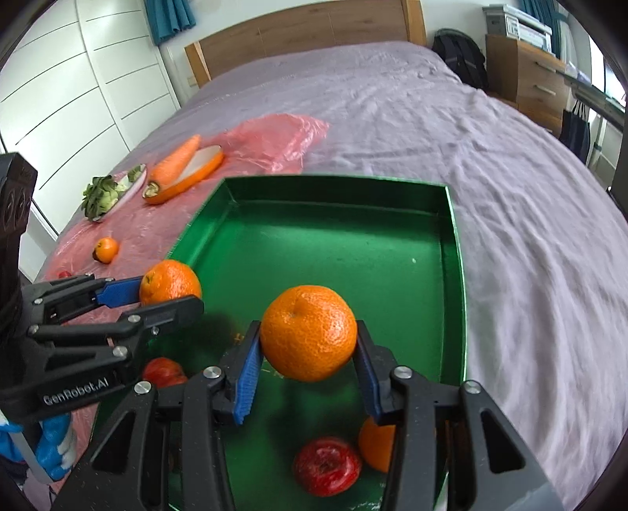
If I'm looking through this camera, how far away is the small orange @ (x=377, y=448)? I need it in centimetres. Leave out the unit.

8.0

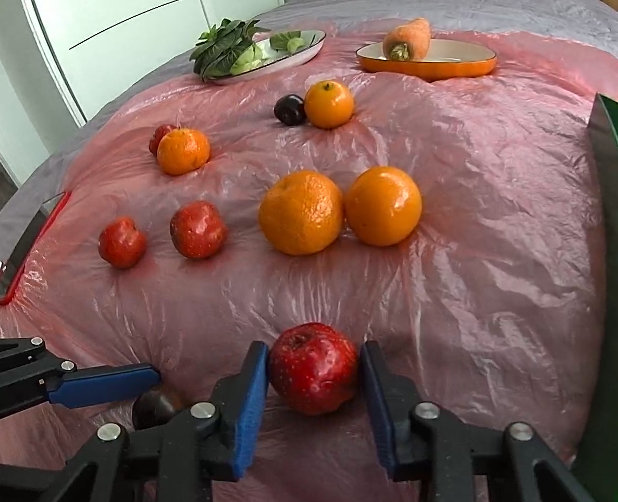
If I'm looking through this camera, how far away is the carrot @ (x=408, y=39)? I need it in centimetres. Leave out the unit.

27.7

